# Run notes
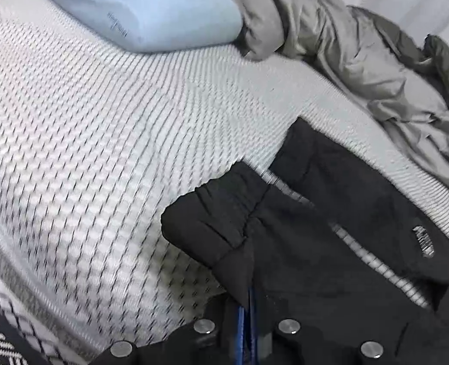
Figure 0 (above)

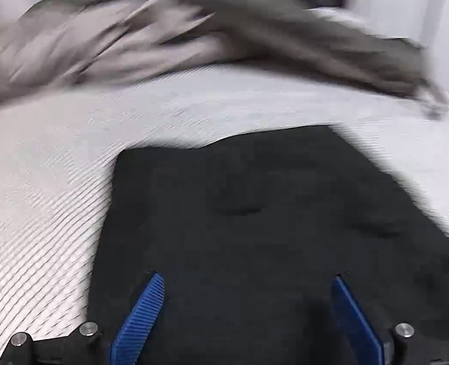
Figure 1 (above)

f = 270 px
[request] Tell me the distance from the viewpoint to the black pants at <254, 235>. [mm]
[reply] 217 mm
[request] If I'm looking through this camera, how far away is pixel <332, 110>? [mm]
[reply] 519 mm
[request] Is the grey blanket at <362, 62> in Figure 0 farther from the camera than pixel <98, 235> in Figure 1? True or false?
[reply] true
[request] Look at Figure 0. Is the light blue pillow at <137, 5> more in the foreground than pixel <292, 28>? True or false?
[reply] true
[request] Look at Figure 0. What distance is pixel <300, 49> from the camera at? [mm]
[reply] 641 mm
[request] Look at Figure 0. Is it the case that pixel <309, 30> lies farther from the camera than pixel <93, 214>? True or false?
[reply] true
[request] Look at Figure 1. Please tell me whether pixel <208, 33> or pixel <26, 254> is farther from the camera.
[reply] pixel <208, 33>
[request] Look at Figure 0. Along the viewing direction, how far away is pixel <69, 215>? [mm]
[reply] 146 mm
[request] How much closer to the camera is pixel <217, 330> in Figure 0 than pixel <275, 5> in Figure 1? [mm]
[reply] 451 mm
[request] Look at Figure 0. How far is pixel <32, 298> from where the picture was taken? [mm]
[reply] 124 mm
